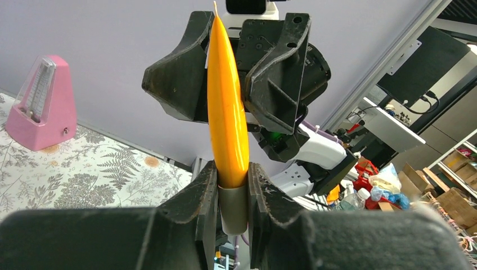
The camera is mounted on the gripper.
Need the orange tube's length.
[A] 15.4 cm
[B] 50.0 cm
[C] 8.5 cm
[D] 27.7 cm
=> [C]
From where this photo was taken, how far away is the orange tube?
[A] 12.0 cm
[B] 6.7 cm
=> [A]
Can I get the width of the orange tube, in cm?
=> 1.7 cm
